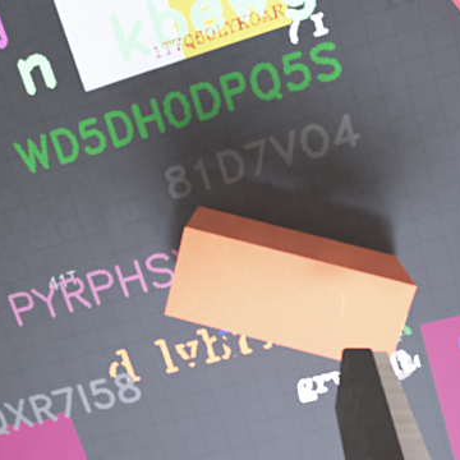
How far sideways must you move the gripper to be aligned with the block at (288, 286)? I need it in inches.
Right by 1.5 inches.
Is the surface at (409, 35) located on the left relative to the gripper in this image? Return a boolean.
False
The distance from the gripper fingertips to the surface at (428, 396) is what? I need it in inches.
5.1 inches.
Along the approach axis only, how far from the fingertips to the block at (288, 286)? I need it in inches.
1.9 inches.
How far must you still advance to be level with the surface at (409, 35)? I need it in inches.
3.9 inches.
